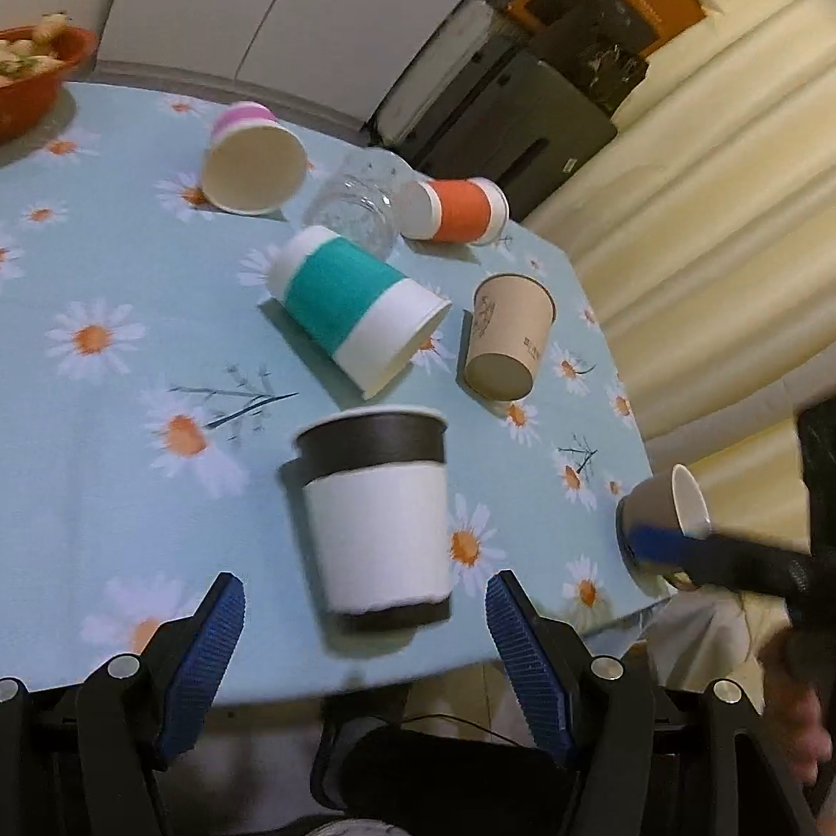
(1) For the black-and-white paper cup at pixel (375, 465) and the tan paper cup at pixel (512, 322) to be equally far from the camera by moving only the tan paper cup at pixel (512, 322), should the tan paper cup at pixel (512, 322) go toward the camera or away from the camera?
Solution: toward the camera
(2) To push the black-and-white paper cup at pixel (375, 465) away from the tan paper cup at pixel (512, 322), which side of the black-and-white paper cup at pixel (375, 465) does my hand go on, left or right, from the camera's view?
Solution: right
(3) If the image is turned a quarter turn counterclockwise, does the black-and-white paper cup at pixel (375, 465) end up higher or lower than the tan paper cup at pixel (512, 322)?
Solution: lower
